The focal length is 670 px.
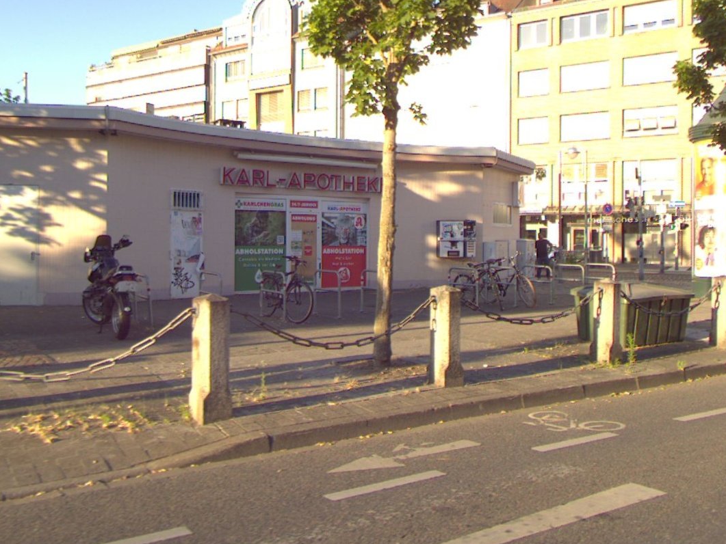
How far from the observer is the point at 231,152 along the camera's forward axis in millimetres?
16483

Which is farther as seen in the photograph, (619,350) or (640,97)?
(640,97)

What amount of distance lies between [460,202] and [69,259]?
1146cm

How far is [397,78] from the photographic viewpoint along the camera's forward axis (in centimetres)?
862

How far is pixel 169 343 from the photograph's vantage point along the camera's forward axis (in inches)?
341

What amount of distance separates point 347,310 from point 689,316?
6.13m

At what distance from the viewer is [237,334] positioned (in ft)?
31.0

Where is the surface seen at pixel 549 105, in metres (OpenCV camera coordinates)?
(12.31, -10.71, 45.95)

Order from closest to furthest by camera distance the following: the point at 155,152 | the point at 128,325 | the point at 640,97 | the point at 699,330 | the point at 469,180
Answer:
1. the point at 128,325
2. the point at 699,330
3. the point at 155,152
4. the point at 469,180
5. the point at 640,97

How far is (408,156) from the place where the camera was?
777 inches

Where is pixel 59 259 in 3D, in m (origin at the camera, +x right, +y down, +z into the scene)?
(-6.34, -0.24, 13.51)

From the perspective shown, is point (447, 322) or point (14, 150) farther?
point (14, 150)

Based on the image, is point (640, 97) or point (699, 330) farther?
point (640, 97)

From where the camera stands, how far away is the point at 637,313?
10585 millimetres

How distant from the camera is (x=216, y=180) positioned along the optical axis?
53.2 feet

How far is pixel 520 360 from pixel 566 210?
41.7m

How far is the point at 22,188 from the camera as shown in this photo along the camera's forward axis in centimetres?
1319

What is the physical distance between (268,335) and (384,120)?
3.53 m

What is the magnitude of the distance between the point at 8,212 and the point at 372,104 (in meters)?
9.11

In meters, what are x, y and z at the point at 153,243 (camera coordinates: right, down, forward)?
(-4.78, -0.61, 14.90)

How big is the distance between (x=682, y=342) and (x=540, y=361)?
3.04 meters

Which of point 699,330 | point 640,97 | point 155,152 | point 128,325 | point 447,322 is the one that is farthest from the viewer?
point 640,97

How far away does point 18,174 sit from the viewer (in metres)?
13.2
